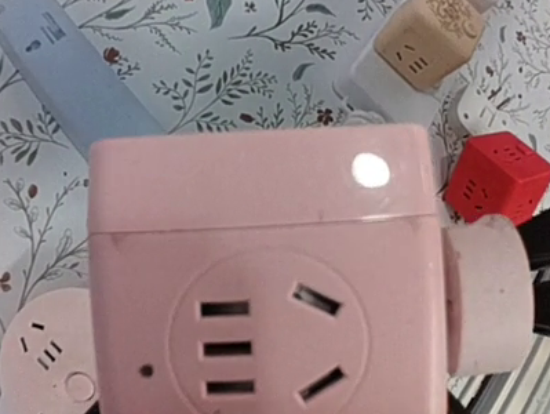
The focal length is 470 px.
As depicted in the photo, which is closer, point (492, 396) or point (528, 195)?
point (528, 195)

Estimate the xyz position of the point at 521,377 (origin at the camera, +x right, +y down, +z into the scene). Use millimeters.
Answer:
(228, 162, 379)

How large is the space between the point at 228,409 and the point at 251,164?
3.9 cm

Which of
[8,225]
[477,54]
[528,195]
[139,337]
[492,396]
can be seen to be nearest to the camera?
[139,337]

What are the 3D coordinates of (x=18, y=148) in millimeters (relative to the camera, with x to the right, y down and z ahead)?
(-157, -33, 257)

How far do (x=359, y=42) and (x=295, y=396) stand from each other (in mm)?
352

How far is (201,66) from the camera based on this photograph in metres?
0.313

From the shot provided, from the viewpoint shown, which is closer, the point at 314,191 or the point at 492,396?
the point at 314,191

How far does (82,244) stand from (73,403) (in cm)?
9.5

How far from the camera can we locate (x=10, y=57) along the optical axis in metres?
0.256

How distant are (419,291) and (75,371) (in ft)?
0.786

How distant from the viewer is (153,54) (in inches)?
11.86

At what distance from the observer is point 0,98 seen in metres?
0.256

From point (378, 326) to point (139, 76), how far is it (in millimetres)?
269

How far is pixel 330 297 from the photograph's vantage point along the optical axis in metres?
0.071

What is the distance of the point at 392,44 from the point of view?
1.056ft

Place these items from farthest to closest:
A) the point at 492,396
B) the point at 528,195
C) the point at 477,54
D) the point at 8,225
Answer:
the point at 477,54
the point at 492,396
the point at 528,195
the point at 8,225

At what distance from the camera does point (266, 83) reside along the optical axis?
331 millimetres

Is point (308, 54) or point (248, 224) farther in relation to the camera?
point (308, 54)

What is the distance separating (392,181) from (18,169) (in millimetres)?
252

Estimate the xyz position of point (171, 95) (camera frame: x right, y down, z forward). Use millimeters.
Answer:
(-69, -73, 301)

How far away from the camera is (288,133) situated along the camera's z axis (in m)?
0.073

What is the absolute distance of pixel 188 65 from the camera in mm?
310
